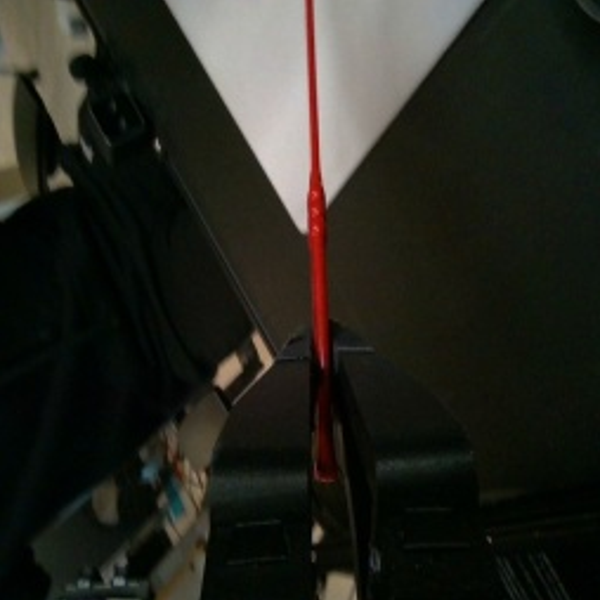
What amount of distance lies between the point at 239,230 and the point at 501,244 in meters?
0.236

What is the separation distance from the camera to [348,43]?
0.812 feet

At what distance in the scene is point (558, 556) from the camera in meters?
0.259

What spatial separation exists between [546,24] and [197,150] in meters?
0.296

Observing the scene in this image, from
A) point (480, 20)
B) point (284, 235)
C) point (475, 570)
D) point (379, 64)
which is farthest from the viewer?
point (284, 235)

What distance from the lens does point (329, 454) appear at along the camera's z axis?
112 mm

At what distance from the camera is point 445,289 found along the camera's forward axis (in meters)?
0.258

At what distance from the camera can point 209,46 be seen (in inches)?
12.71

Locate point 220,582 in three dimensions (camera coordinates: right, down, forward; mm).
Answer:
(-14, 37, 64)

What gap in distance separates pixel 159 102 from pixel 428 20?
28.3 cm

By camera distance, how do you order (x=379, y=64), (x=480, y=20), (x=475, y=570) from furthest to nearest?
1. (x=379, y=64)
2. (x=480, y=20)
3. (x=475, y=570)

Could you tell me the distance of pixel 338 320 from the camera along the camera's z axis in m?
0.326

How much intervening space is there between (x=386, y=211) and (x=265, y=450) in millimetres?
218

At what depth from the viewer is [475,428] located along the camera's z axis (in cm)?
27.5

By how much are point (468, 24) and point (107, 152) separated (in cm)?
36.4

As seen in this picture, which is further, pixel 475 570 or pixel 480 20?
pixel 480 20

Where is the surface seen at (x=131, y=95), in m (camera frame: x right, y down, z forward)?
(-0.189, -0.172, 0.416)

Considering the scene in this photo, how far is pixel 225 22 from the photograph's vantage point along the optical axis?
304mm

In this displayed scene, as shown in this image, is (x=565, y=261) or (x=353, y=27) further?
(x=353, y=27)

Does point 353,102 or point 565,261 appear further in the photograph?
point 353,102

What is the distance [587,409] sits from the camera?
8.79 inches

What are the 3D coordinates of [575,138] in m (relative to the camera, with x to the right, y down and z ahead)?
(0.141, -0.062, 0.189)

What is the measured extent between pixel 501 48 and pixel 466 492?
19.6 cm
